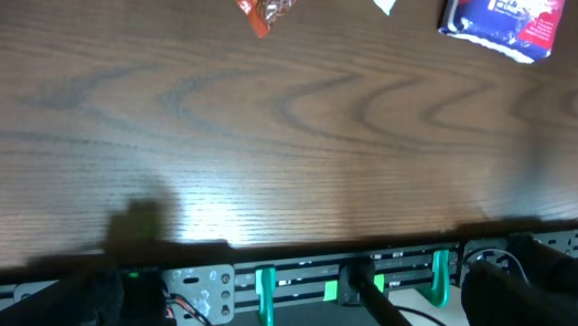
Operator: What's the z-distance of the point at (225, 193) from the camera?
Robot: 39.2 centimeters, roughly.
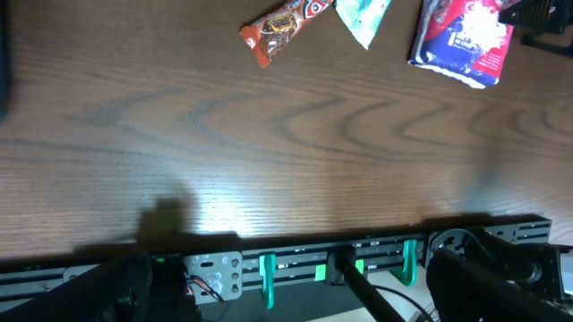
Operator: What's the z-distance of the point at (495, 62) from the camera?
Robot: 40.3 centimeters, roughly.
